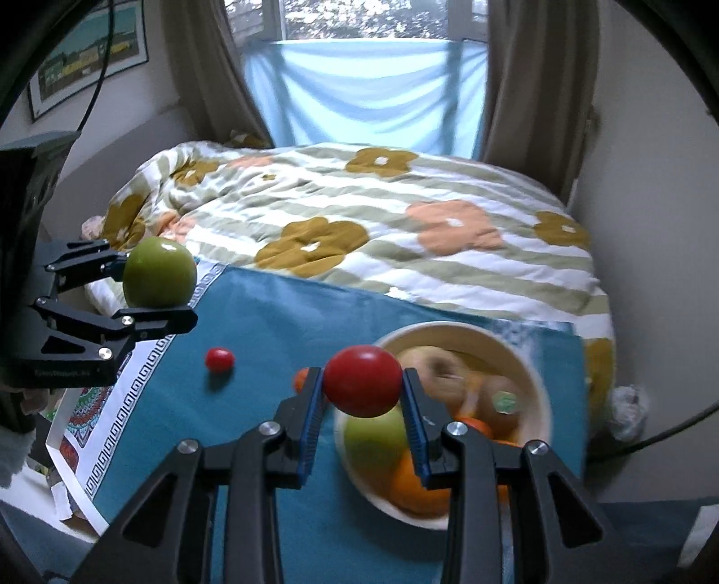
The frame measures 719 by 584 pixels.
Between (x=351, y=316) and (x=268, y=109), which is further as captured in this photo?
(x=268, y=109)

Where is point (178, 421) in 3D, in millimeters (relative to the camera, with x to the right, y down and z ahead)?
(-208, 131, 244)

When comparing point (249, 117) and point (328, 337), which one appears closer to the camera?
point (328, 337)

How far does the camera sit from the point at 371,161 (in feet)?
3.286

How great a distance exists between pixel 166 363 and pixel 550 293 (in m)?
0.775

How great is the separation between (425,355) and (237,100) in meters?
1.702

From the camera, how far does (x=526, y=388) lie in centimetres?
23.4

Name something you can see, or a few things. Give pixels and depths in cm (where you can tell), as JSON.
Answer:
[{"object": "small red tomato", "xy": [363, 381], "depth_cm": 10.3}, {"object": "cream bowl", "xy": [537, 387], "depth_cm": 22.4}, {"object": "apple", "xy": [160, 273], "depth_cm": 12.7}, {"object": "flowered quilt", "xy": [360, 216], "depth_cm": 76.1}, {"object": "small orange fruit", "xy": [300, 378]}, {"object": "blue curtain", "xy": [369, 95], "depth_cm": 112.0}]

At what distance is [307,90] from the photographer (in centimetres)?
114.5

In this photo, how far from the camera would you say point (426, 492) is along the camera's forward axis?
0.166 meters

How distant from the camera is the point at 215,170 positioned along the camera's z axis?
100.8 centimetres

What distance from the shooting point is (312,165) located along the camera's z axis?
101.7 cm

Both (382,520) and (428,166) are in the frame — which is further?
(428,166)

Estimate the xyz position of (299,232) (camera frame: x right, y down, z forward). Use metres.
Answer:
(-0.174, -0.210, 0.748)

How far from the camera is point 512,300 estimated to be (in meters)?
0.562

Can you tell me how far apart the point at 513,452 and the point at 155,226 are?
114.8 centimetres

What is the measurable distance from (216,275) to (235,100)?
1448 millimetres

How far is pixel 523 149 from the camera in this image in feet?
3.207
